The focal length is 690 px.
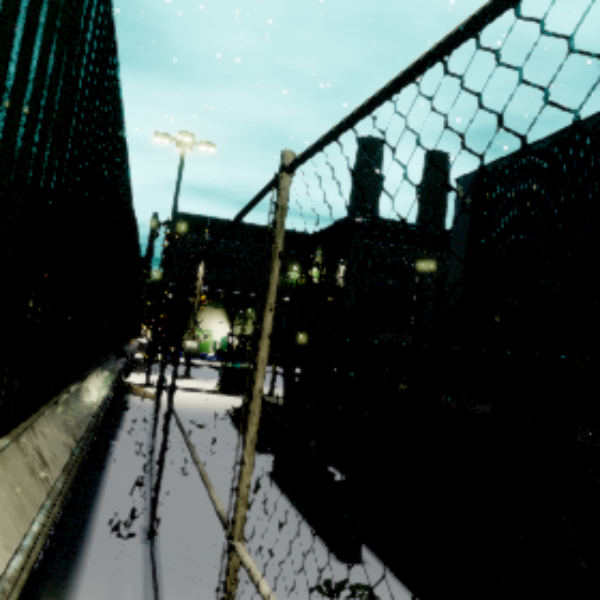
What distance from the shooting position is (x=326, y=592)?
267 inches

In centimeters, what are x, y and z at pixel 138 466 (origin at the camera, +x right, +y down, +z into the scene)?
(-254, 265, 1170)

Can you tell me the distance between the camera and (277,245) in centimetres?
299

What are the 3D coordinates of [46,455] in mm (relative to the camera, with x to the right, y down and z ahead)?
(-1126, 690, 3309)

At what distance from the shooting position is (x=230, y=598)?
2911 mm

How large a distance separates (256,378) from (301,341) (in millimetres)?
15661

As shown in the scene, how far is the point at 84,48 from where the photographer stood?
3421 mm

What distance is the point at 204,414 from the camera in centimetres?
2050

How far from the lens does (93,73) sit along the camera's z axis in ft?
13.0

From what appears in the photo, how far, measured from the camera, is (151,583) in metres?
6.51

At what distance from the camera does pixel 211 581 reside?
6.92 m

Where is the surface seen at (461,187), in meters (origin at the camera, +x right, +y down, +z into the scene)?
(3.86, -2.68, 15.68)

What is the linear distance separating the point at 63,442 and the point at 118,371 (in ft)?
23.1

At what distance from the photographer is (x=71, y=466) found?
3.73 metres
